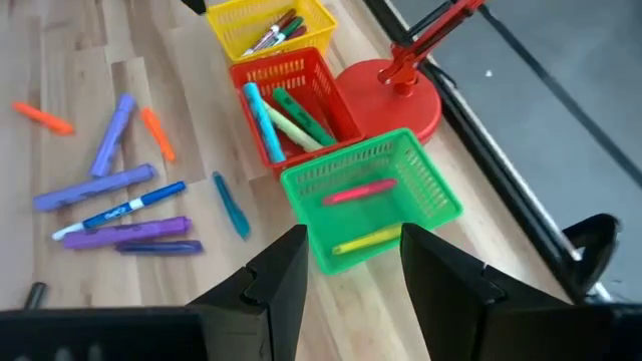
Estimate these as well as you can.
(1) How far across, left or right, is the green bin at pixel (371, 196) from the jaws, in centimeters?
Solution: 4.1cm to the right
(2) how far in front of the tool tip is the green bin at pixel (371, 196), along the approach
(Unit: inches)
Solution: 10.0in
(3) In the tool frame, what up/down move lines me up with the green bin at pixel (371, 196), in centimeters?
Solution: 9.6cm down
